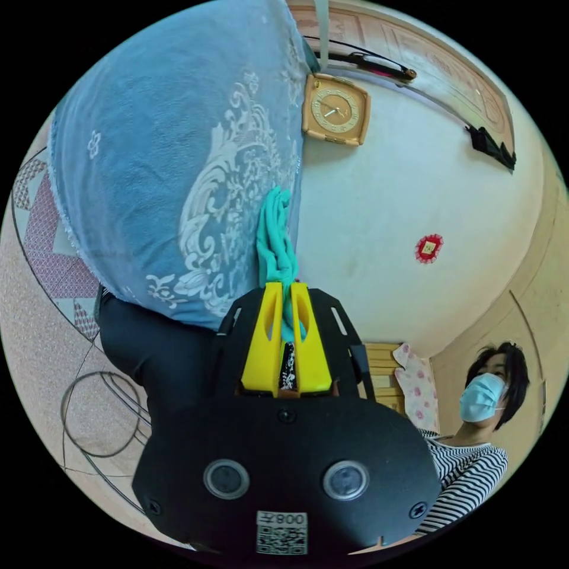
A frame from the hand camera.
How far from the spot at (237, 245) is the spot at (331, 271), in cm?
125.6 centimeters

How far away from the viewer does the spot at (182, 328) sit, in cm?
22.3 centimeters

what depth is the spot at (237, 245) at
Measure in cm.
23.8 centimeters

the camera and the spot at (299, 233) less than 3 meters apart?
Yes

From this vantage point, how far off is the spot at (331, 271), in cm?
140.3 centimeters

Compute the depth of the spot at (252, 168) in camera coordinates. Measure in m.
0.229 meters

